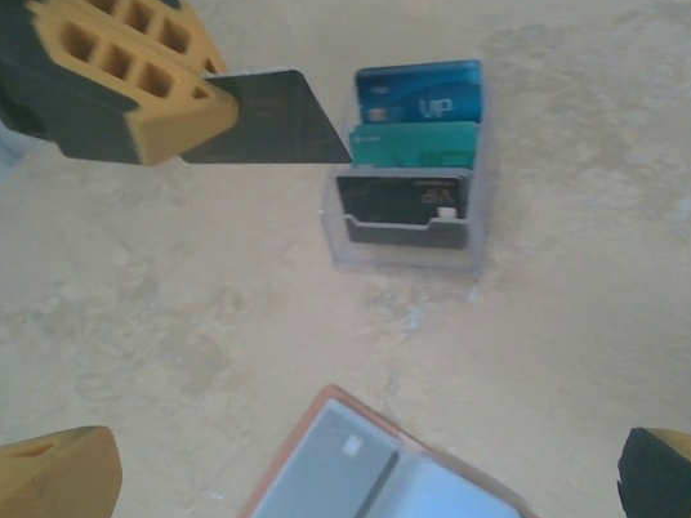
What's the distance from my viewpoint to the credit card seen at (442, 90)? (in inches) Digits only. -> 13.2
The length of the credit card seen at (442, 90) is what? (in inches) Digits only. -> 3.4
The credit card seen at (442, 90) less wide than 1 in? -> no
